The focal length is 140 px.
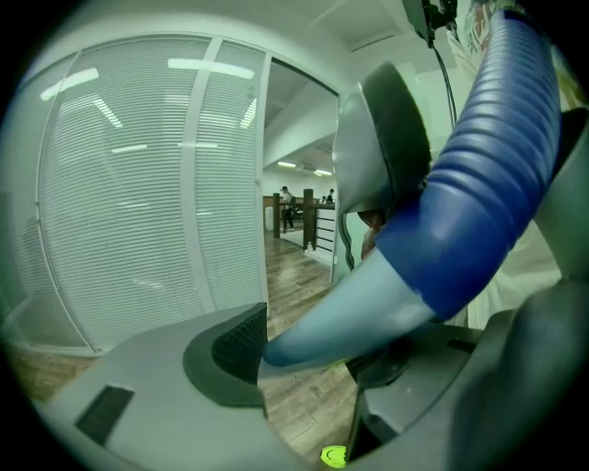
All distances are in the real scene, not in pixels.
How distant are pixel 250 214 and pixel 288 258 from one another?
1.800 metres

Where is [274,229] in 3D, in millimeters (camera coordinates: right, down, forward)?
(-689, -193, 4011)

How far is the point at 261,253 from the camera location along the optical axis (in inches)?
43.22

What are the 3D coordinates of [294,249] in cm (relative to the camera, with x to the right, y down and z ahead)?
(-9.8, 31.6, 318.5)

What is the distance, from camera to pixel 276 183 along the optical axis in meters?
4.531

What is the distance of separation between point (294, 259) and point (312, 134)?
96.05 inches

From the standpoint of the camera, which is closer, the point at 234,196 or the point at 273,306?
the point at 234,196

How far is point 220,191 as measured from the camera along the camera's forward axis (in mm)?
830

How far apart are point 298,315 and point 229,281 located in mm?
755

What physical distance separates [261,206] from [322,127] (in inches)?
83.36

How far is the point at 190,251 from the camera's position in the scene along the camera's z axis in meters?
0.772

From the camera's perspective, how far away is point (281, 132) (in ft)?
10.034

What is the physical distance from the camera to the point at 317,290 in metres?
1.701

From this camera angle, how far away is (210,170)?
0.759 metres

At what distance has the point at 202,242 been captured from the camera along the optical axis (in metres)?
0.816

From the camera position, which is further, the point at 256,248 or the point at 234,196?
the point at 256,248

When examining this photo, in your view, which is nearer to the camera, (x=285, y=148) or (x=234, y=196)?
(x=234, y=196)
